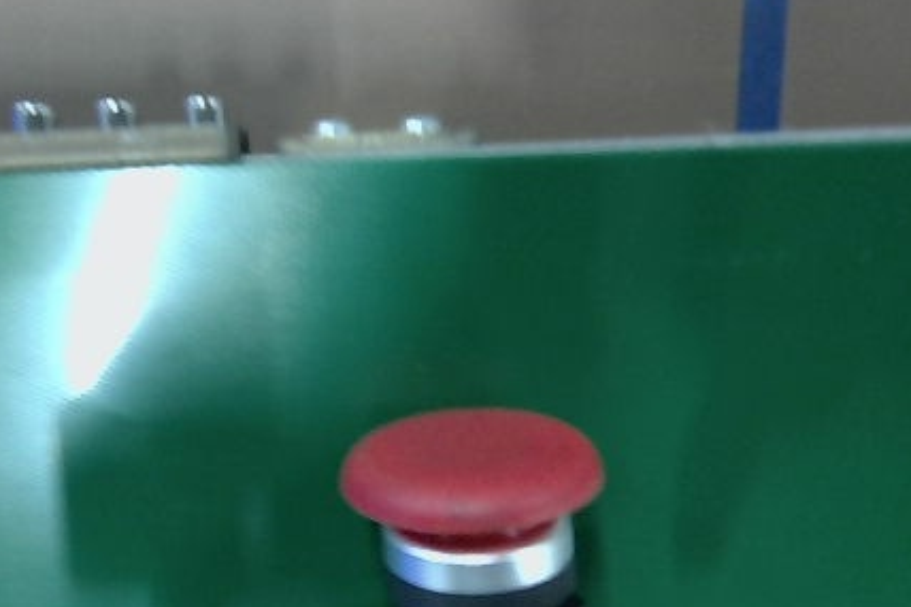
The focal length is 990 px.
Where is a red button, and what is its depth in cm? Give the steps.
Position in the image: (469, 476)
Opposite edges: (341, 480), (601, 480)
Size in pixels = 601 − 341 = 260 px
True size ≈ 4.4 cm
Distance from the camera = focal length × true size / size in pixels = 990 × 4.4 / 260 = 16.8 cm
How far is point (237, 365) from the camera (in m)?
0.17
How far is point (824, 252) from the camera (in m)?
0.16
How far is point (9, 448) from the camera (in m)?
0.17
